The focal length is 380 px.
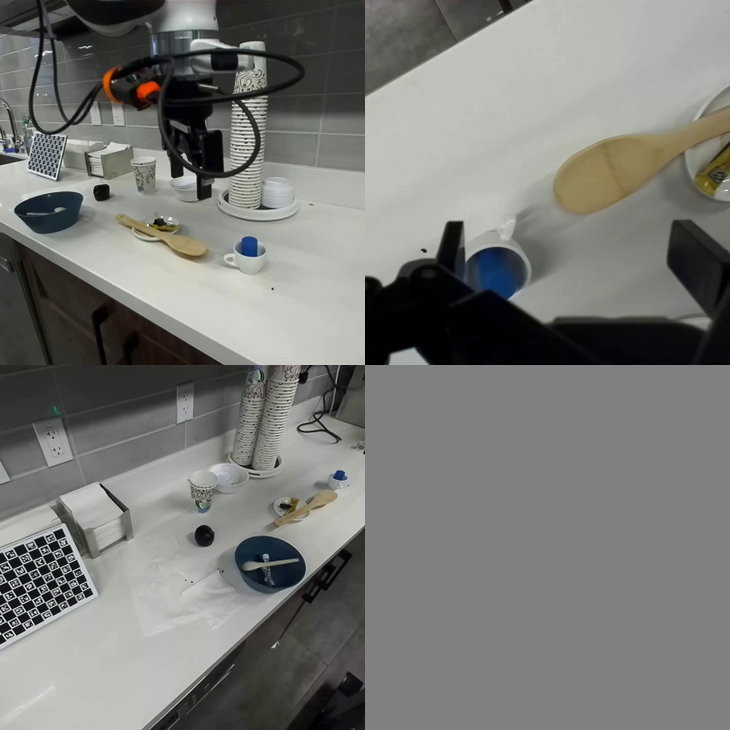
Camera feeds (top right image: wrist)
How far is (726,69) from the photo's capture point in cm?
35.1

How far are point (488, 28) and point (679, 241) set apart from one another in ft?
0.730

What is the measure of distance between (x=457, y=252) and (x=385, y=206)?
0.230 metres

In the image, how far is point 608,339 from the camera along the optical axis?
91mm

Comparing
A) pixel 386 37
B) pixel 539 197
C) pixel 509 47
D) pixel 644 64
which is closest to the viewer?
pixel 509 47

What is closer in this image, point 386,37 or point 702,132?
point 702,132

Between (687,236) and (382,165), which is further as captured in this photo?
(382,165)

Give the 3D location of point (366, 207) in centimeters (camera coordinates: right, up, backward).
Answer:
(-16.1, -2.2, -32.4)

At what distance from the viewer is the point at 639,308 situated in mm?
432

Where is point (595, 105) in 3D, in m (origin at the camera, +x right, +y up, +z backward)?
(0.040, 0.066, -0.337)

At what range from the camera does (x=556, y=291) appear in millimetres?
401

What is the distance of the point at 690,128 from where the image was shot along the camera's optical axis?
1.114 ft

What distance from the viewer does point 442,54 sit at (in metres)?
0.296

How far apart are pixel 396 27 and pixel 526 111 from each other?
0.886 m

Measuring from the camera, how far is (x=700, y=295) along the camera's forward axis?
144 millimetres

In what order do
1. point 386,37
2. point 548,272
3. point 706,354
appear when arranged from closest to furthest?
point 706,354 → point 548,272 → point 386,37

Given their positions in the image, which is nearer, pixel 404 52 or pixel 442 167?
pixel 442 167

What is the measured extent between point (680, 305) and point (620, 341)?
15.16 inches

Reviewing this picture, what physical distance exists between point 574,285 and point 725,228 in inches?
6.39

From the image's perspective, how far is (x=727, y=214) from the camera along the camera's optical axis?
408 millimetres

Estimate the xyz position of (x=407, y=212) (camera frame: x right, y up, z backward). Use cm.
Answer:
(-12.7, -2.7, -33.3)

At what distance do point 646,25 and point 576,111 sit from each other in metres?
0.087

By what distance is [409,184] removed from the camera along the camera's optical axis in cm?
32.5
